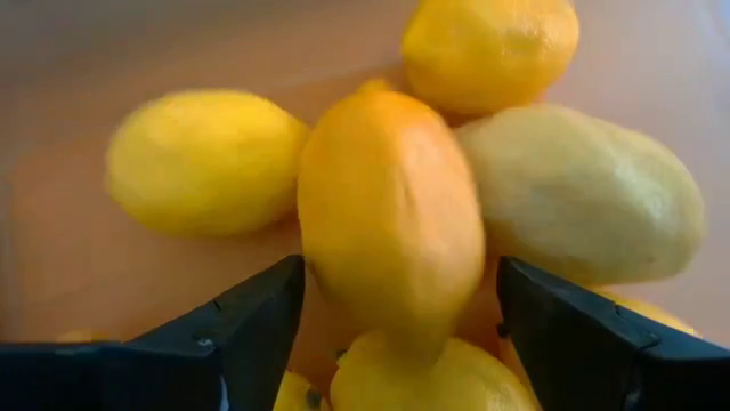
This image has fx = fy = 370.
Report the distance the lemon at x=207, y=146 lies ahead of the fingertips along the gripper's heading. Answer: 1.5 cm.
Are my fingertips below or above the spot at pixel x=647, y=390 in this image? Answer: Above.
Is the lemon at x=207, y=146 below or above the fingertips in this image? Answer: Above.
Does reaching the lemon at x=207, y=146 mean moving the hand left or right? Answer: Left.
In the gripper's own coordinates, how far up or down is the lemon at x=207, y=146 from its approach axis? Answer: Up by 3.5 cm.
